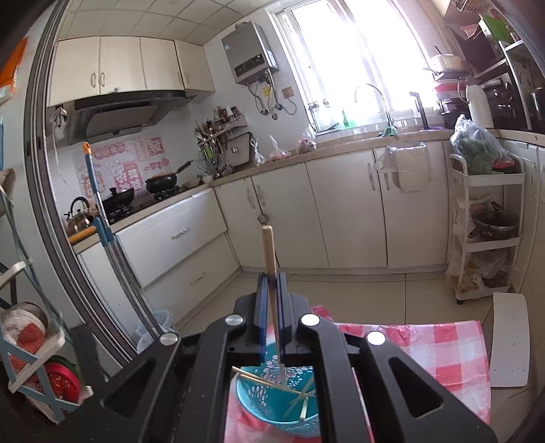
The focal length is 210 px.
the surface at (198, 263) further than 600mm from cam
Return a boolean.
true
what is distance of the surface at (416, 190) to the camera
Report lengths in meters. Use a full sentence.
The camera is separated from the surface at (416, 190) by 0.750m.
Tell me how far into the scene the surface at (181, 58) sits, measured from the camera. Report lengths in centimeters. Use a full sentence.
In this image, the depth of the surface at (181, 58) is roughly 130.5cm.
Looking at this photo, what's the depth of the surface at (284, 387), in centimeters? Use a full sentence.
The surface at (284, 387) appears at a camera distance of 22.6cm.
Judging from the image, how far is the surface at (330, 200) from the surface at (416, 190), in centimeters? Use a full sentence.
From the surface at (330, 200) to the surface at (416, 190) it is 46.4cm.
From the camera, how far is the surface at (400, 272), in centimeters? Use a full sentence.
The surface at (400, 272) has a depth from the camera of 104.4cm.
